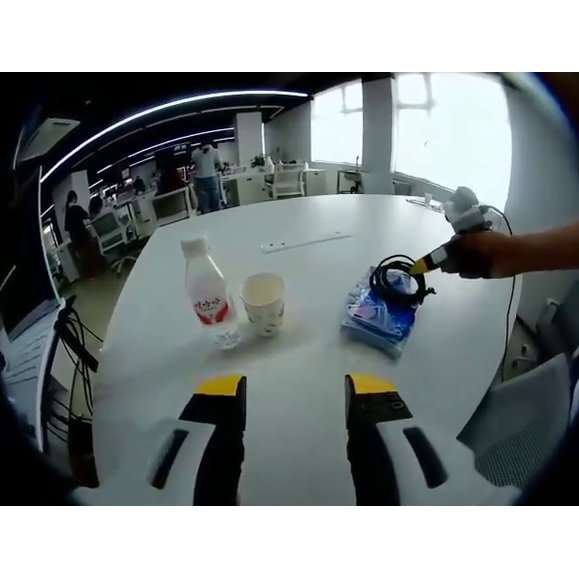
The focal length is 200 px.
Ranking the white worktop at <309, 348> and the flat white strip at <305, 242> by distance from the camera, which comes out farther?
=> flat white strip
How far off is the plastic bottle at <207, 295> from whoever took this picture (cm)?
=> 21.9
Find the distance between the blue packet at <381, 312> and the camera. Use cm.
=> 28.6
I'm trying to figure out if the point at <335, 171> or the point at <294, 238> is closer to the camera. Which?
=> point at <294, 238>
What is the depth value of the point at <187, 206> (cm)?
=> 174.2
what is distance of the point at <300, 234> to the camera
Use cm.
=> 61.8
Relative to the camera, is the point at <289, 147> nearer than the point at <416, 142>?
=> no
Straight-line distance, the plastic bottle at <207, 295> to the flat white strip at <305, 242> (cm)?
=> 40.4
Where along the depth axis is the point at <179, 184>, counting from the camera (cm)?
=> 155.5
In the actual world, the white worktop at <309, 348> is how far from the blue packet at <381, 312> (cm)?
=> 12.4
